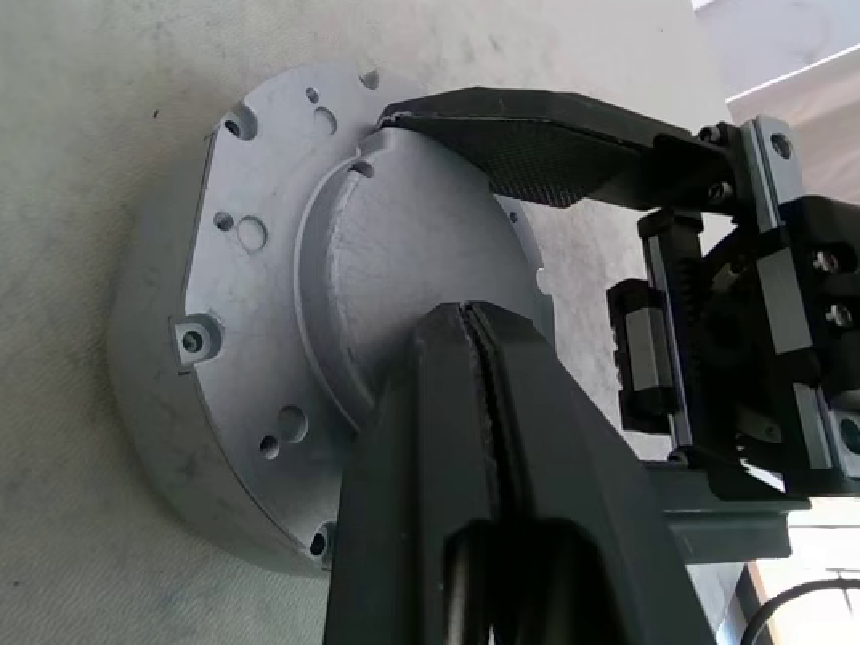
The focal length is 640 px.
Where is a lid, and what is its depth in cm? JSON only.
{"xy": [255, 344], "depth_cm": 9.2}
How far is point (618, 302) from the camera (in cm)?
15.6
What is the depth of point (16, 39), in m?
0.118
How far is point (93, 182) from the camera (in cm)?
12.2
